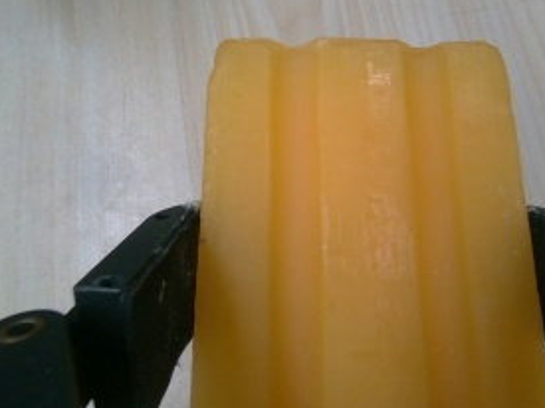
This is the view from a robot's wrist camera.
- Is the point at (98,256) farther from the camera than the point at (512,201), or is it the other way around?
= point at (98,256)
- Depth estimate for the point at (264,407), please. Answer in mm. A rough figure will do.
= 78
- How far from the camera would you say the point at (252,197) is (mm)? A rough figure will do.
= 85
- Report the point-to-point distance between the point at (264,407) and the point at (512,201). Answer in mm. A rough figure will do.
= 61
